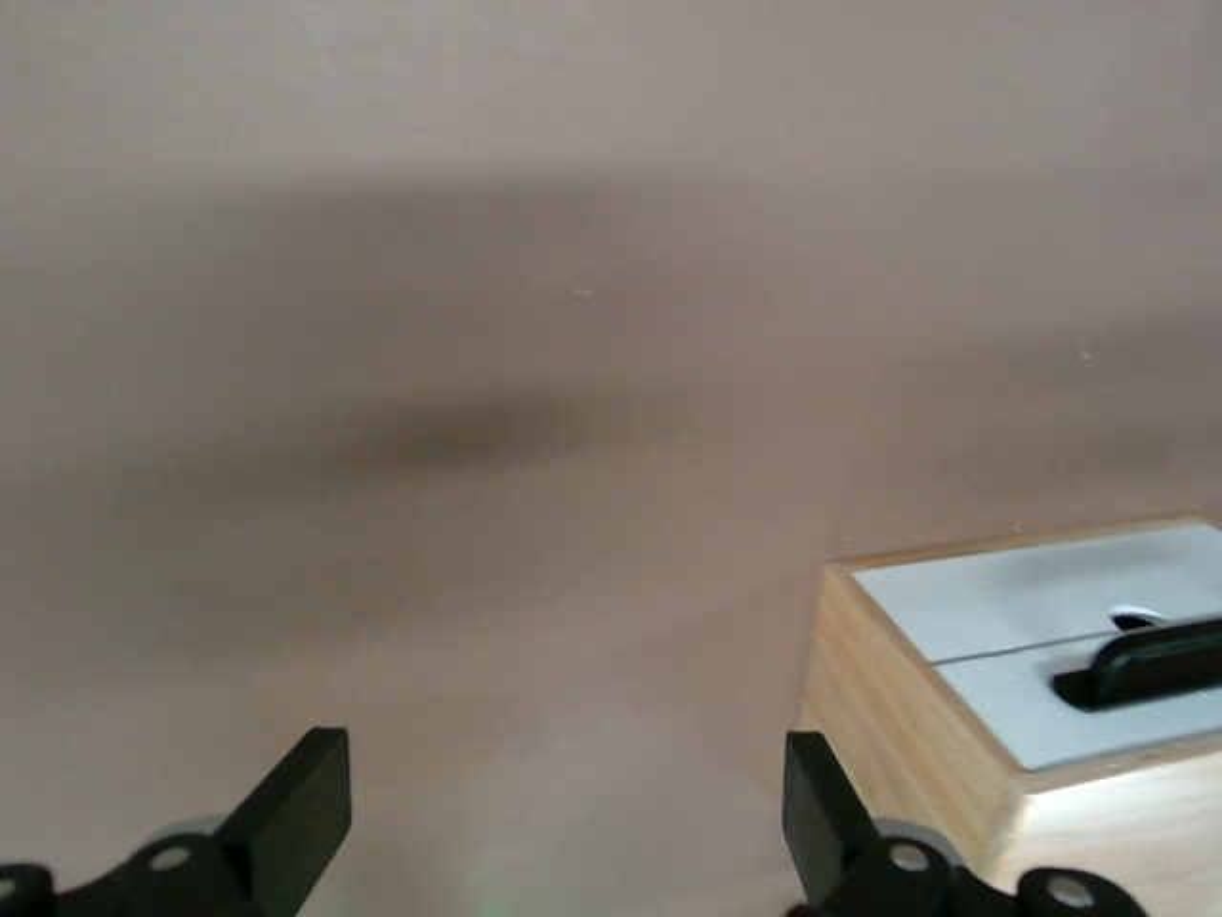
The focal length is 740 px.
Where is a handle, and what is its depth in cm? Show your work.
Pixel: (1154, 658)
Opposite edges: (1131, 628), (1146, 701)
Size in the image = √((1146 − 1131)² + (701 − 628)²) = 75 px
Physical size ≈ 4.1 cm
Depth = focal length × physical size / size in the image = 740 × 4.1 / 75 = 40.5 cm
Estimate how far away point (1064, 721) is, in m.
0.397
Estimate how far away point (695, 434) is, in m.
0.463
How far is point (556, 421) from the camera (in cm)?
43.5
